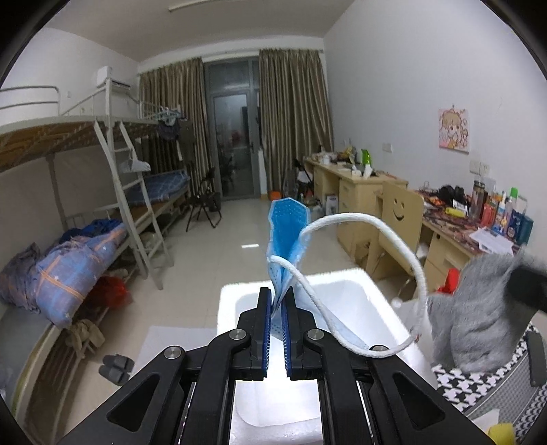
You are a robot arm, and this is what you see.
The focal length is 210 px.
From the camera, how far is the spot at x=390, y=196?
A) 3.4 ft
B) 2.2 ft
A
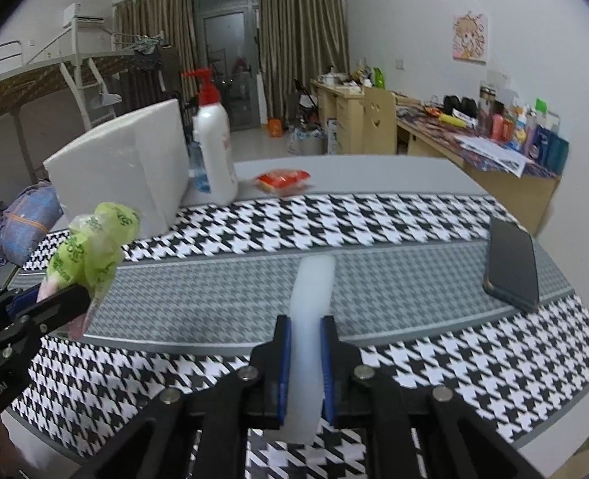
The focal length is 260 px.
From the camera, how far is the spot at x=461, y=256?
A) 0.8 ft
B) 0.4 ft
A
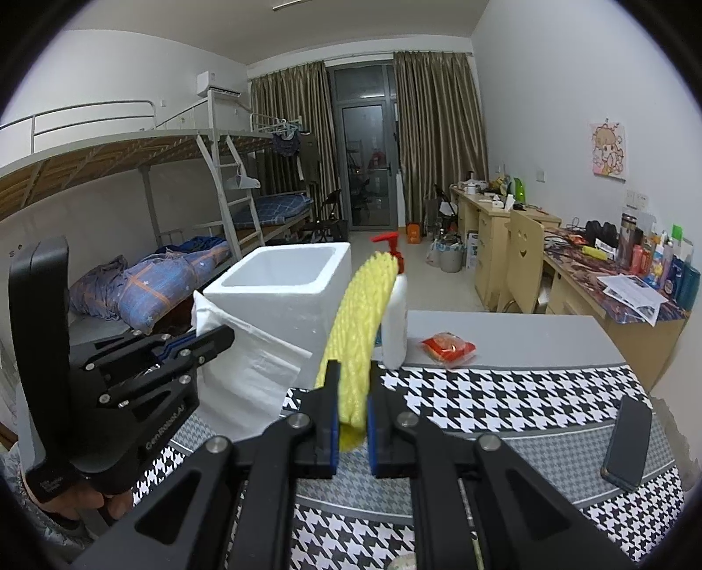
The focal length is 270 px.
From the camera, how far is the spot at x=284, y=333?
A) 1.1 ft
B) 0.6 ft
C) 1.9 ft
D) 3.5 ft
A
